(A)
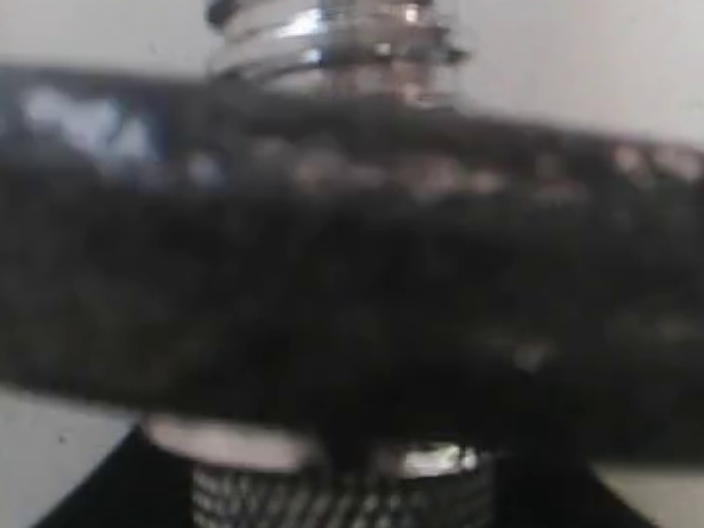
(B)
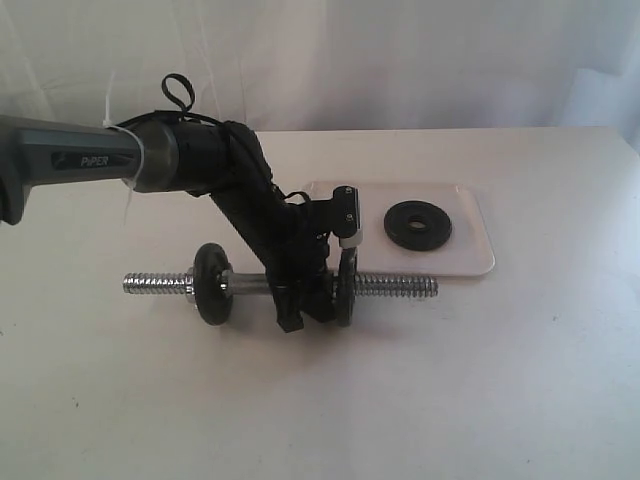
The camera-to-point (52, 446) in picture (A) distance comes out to 13.4 centimeters.
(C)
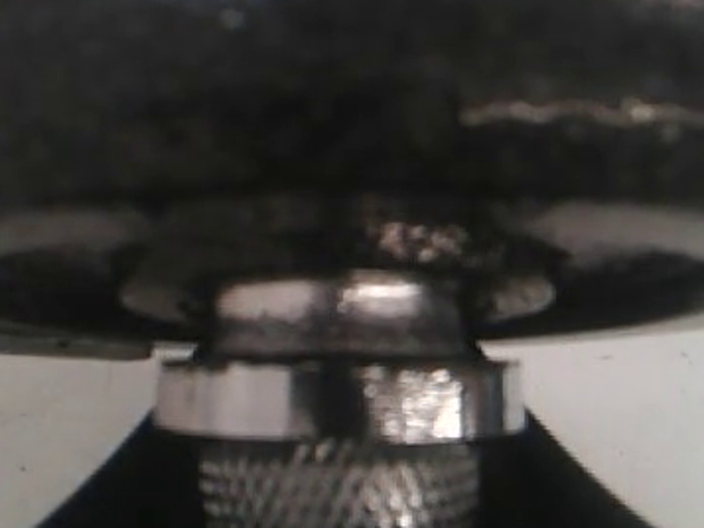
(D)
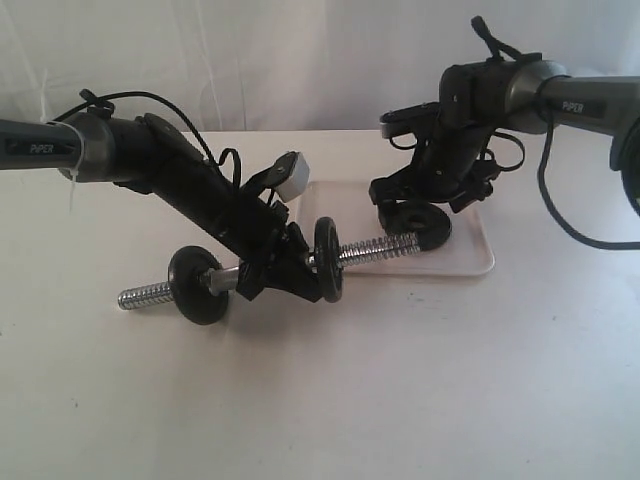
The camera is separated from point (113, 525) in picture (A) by 7.9 centimeters.
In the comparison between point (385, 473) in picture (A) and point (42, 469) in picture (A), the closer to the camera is point (385, 473) in picture (A).
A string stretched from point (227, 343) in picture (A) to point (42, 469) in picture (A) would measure 8.0 centimeters.
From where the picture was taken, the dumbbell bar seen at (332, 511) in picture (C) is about 7.2 centimeters away.
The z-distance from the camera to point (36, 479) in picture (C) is 16.8 centimeters.
